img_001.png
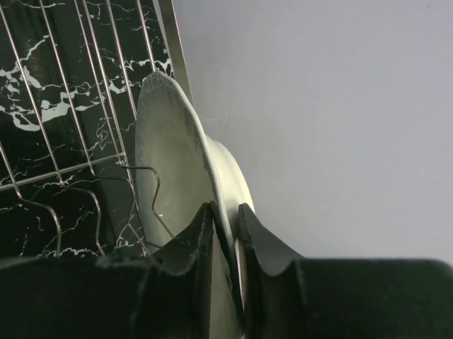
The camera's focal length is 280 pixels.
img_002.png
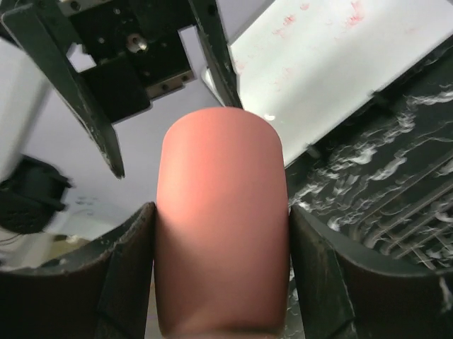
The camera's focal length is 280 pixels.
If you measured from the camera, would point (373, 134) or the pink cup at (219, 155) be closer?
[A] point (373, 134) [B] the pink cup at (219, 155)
[B]

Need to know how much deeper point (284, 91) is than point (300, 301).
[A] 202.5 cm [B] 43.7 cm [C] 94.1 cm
[B]

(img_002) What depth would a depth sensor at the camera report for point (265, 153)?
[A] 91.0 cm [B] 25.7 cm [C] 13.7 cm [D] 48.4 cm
[C]

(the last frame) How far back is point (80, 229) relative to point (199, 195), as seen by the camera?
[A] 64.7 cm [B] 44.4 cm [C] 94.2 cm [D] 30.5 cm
[D]

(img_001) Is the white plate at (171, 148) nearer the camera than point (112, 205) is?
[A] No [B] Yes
[B]

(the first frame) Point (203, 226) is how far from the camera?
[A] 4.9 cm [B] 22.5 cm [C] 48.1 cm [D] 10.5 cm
[D]

